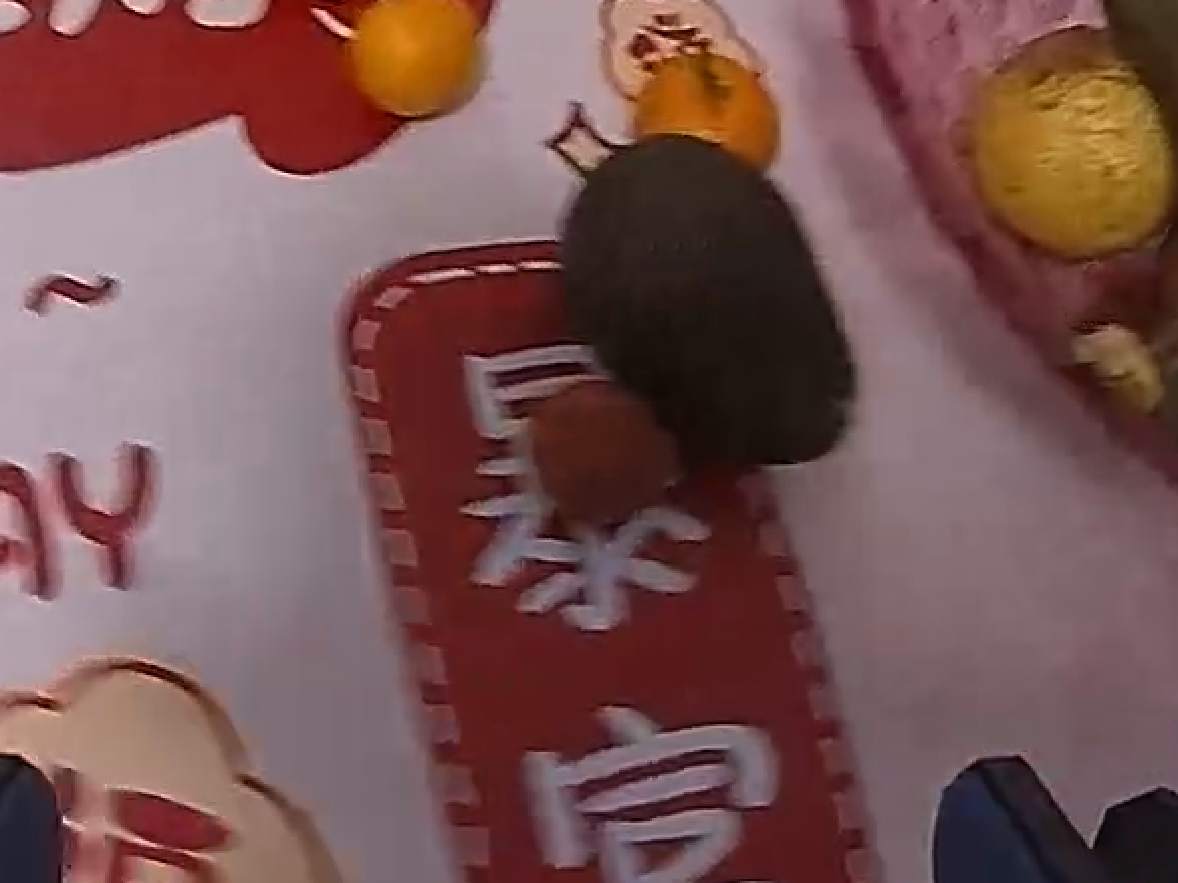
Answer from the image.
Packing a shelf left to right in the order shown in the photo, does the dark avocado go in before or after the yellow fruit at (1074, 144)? before
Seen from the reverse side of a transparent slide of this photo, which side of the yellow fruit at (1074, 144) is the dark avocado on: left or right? right
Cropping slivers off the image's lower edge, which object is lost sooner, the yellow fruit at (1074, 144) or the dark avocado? the dark avocado
